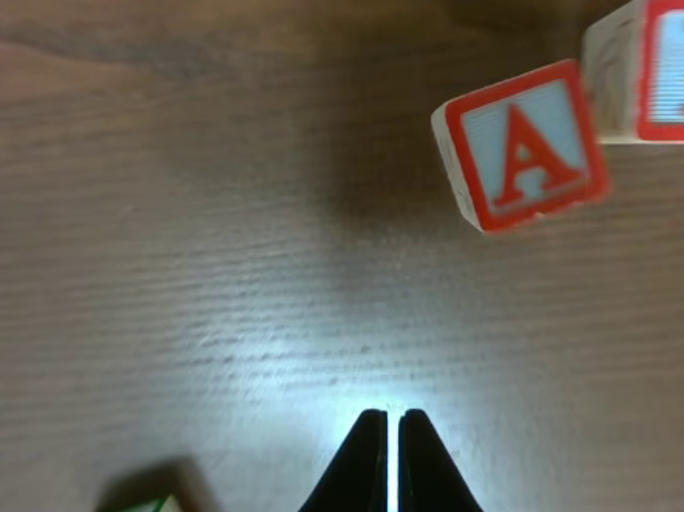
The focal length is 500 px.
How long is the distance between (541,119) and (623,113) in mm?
19

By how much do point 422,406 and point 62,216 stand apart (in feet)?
0.374

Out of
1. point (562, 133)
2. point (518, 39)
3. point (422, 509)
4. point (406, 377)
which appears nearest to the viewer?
point (422, 509)

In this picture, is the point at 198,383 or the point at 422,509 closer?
the point at 422,509

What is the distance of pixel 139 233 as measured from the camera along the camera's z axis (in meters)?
0.142

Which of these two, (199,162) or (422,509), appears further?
(199,162)

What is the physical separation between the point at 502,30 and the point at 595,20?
24 millimetres

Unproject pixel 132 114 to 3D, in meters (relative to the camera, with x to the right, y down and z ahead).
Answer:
(-0.054, -0.037, 0.136)

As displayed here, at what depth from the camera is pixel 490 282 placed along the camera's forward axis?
13.8 centimetres

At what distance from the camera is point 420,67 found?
12.7 centimetres

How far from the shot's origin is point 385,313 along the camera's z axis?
14.2cm

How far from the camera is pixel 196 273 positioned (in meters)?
0.144

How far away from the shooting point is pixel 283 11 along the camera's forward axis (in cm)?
12.7

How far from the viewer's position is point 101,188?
0.461 feet

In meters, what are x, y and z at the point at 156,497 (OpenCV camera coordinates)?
(-0.057, 0.075, 0.160)

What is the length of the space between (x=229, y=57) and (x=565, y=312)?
0.114 metres

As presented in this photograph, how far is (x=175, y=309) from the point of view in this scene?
146 mm

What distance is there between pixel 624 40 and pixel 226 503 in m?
0.167

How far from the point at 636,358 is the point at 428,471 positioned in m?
0.104

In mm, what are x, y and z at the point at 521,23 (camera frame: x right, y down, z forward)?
(45, -59, 123)

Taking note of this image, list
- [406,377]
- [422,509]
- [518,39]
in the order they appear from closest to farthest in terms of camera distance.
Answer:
[422,509] < [518,39] < [406,377]

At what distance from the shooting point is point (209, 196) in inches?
5.46
